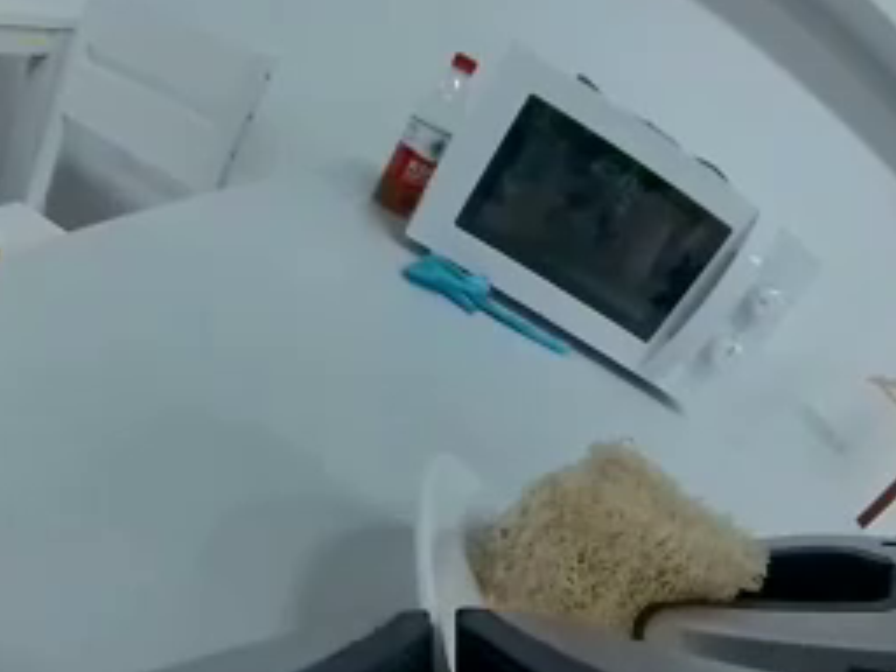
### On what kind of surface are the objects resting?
A plain white surface

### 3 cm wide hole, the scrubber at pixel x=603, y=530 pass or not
No

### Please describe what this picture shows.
A gripper holds the edge of a white object near a tan, fibrous, sponge-like item, with a white microwave-like appliance, a bottle with a red cap and a blue brush-like tool on a white surface beyond.

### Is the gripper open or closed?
Closed on a white object's edge

